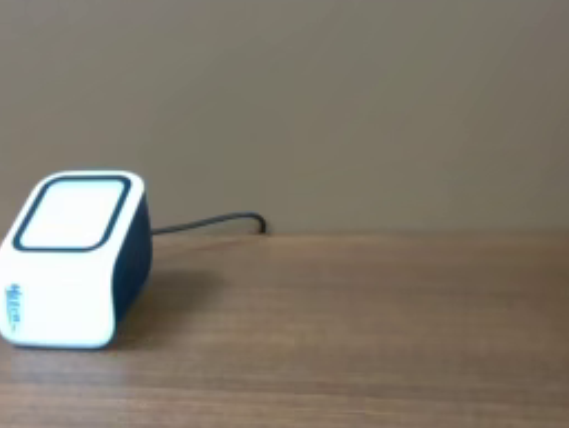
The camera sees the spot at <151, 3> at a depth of 584 mm.
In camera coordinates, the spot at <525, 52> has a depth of 560 mm.
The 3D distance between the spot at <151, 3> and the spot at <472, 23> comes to 252 mm.
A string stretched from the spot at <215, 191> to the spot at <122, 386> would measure 240 mm.
